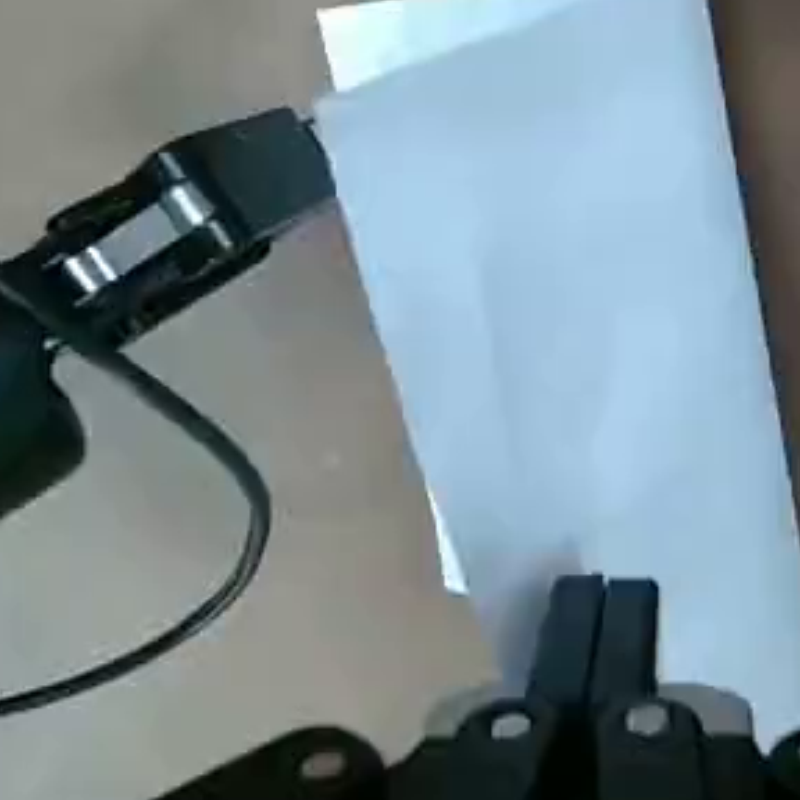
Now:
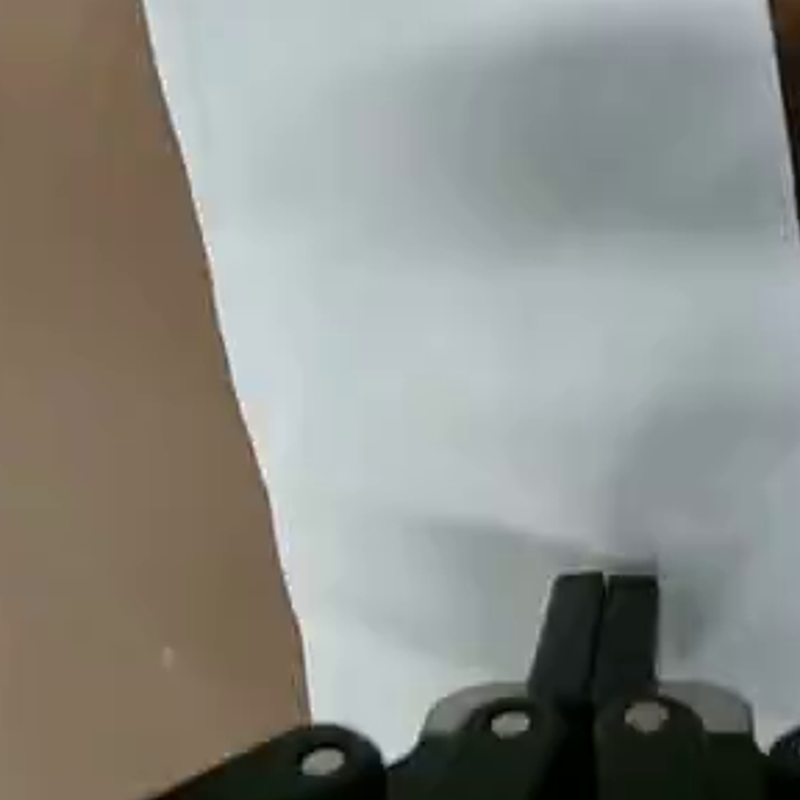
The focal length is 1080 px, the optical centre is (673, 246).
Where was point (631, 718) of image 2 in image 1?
on the gripper
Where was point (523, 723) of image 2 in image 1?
on the gripper
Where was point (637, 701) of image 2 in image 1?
on the gripper
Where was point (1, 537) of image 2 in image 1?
[206, 380]
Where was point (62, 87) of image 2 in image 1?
[263, 86]
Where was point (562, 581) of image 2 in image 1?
on the gripper
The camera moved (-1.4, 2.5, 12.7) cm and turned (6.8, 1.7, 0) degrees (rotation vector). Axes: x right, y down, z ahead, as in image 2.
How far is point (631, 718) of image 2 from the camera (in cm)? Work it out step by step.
Same point in image 1: it moves with the camera, so can't triangulate
Depth ~ 10.8 cm
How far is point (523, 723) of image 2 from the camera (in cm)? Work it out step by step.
Same point in image 1: it moves with the camera, so can't triangulate
Depth ~ 10.8 cm
